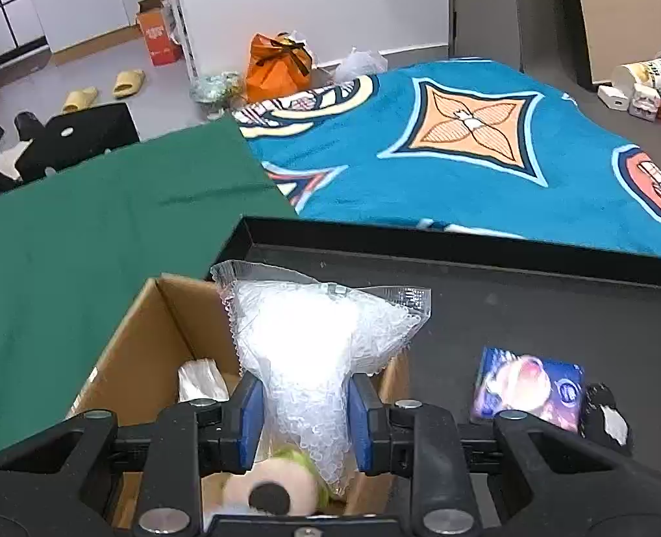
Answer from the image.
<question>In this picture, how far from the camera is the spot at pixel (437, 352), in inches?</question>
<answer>12.2 in.</answer>
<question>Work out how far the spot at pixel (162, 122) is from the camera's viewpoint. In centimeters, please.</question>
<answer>141.2 cm.</answer>
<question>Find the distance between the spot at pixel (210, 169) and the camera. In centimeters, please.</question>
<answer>49.3 cm.</answer>
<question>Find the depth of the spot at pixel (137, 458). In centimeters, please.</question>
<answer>8.4 cm.</answer>
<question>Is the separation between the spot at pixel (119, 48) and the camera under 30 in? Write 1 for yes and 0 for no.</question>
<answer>0</answer>
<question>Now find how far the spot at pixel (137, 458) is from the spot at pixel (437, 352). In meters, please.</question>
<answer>0.251 m.</answer>
